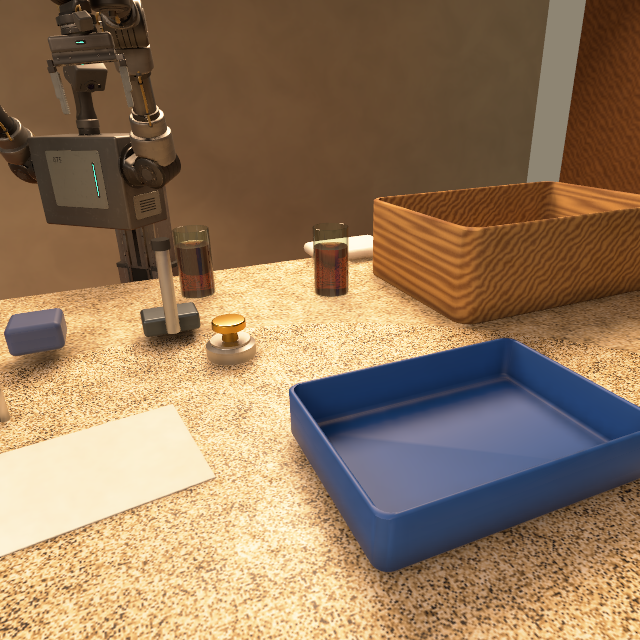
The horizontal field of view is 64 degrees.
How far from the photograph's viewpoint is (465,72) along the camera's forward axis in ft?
13.051

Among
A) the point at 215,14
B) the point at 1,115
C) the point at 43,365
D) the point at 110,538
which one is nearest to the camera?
the point at 110,538

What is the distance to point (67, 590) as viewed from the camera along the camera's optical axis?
54.2 centimetres

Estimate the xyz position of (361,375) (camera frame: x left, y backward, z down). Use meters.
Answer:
(-0.065, -0.807, 0.088)

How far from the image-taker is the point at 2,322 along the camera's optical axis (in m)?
1.245

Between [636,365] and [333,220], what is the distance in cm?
319.4

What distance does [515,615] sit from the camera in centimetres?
50.2

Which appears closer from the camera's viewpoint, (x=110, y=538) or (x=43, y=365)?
(x=110, y=538)

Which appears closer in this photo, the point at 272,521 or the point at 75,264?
the point at 272,521

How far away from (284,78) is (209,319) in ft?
9.187

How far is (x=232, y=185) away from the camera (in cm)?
361.3

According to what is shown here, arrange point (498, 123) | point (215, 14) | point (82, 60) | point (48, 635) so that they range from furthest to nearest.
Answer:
point (498, 123)
point (215, 14)
point (82, 60)
point (48, 635)

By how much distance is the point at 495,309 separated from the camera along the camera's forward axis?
116.1 centimetres

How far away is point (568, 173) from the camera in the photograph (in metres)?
3.063

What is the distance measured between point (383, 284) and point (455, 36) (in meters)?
3.265

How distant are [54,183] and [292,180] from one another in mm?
2341

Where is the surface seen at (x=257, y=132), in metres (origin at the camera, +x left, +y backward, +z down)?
(0.434, -3.550, -1.301)

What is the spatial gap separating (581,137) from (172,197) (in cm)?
257.6

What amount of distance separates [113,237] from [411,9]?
2.639 metres

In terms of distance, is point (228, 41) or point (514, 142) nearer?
point (228, 41)

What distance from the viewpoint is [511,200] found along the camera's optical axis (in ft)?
5.337

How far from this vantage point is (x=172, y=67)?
3.218 meters

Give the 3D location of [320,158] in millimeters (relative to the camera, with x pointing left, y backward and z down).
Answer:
(-4, -3784, -1194)
